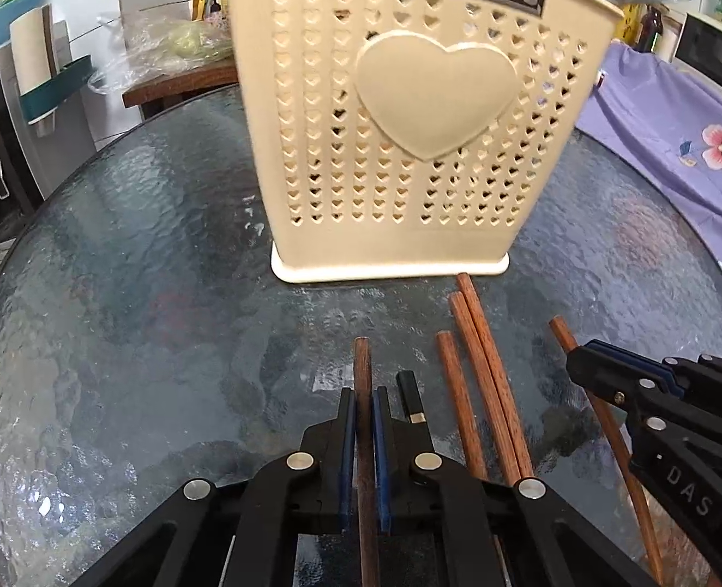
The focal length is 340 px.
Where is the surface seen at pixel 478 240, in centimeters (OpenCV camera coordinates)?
(6.0, -2.7, 16.2)

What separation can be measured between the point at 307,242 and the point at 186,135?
0.843 feet

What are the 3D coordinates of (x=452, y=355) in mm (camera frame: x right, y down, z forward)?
(40, 27, 141)

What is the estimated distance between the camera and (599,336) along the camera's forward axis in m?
0.159

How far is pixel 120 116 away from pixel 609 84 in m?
1.110

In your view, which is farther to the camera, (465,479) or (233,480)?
(233,480)

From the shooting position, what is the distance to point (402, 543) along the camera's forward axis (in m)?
0.098

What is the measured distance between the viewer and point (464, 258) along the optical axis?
173 millimetres

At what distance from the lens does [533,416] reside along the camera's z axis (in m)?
0.130

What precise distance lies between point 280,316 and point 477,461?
11.0 centimetres

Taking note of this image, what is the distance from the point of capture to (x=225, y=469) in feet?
0.367

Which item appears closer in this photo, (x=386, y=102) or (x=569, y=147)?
(x=386, y=102)

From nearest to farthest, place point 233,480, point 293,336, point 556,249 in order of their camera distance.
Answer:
point 233,480
point 293,336
point 556,249

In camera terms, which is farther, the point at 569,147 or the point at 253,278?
the point at 569,147

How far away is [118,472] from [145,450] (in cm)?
1.9

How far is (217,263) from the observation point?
0.585 feet

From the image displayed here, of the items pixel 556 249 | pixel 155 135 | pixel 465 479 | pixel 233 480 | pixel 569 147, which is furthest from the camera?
pixel 569 147

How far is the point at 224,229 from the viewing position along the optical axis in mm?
196

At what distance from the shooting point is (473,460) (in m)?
0.113

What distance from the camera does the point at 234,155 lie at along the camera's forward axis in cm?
25.8

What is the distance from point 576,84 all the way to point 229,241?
0.641 ft

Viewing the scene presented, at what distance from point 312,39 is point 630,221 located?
0.321 metres

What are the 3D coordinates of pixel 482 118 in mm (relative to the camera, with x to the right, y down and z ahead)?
(44, -65, 105)
